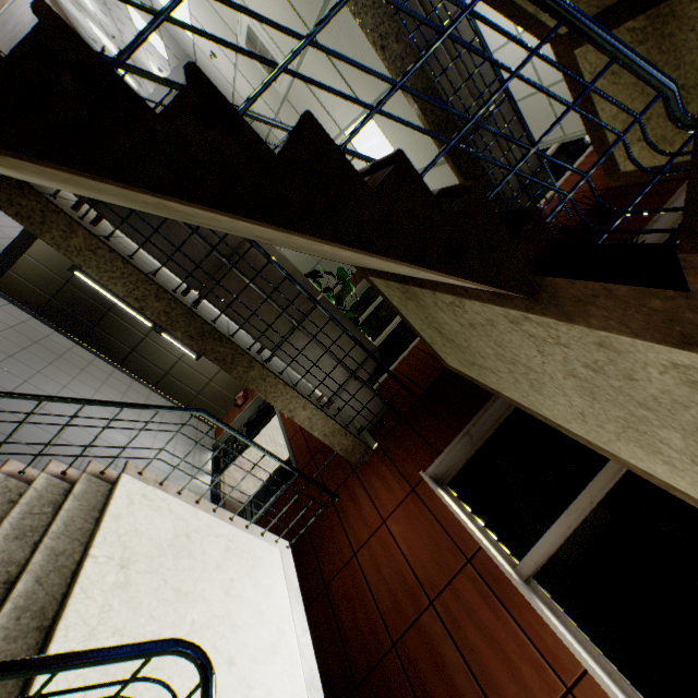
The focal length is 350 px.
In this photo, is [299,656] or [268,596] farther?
[268,596]

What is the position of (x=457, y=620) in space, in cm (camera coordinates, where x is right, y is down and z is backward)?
(90, 224, -289)

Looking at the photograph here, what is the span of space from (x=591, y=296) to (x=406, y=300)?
2.24 meters

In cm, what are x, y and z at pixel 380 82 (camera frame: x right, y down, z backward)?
(35, -304, -398)

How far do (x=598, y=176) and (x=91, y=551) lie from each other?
25.2ft

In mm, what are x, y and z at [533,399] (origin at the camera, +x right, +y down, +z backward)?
(1637, 449, -3090)

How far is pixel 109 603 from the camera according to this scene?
253 cm

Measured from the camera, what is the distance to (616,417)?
2115mm

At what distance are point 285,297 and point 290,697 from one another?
12.3 feet

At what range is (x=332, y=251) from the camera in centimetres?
187

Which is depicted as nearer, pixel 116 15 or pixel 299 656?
pixel 299 656

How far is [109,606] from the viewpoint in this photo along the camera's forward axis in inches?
98.7

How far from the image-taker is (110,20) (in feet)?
32.8

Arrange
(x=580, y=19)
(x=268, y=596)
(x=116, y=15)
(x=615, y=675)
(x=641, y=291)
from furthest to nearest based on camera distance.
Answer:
1. (x=116, y=15)
2. (x=268, y=596)
3. (x=615, y=675)
4. (x=580, y=19)
5. (x=641, y=291)

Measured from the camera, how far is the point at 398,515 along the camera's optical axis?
155 inches

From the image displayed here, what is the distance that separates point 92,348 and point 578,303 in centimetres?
1031

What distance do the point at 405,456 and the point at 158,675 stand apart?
2998 millimetres

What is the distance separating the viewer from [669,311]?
115 cm

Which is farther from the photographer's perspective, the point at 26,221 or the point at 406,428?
the point at 406,428

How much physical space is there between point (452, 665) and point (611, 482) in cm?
193

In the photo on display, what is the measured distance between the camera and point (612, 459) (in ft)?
9.29

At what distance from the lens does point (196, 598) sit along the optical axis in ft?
10.1

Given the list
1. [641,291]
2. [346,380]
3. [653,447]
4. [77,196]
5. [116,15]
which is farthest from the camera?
[116,15]
